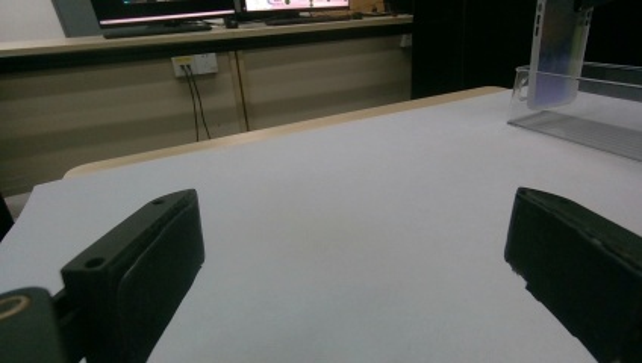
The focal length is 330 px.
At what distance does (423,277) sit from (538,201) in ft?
0.470

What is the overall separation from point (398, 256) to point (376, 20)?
1299 mm

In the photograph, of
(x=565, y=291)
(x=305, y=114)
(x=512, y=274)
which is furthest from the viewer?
(x=305, y=114)

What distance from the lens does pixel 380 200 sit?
0.295m

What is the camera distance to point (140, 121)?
130.9 centimetres

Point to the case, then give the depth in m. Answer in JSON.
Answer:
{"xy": [554, 52], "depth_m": 0.408}

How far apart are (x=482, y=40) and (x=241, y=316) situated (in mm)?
1278

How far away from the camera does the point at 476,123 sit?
17.79 inches

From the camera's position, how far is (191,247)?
0.086 meters

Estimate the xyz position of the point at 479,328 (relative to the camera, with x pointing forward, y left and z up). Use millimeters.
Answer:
(179, -87, -81)

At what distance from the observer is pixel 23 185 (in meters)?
1.214

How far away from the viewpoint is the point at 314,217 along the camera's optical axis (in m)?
0.278

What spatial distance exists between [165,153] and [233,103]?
1069 millimetres

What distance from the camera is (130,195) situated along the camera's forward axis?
320 millimetres

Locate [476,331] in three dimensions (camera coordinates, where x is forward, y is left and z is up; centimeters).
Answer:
(17.8, -8.4, -8.2)

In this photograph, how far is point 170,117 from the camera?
1.356 m

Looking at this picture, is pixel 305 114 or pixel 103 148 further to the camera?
pixel 305 114

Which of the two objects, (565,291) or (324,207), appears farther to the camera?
(324,207)
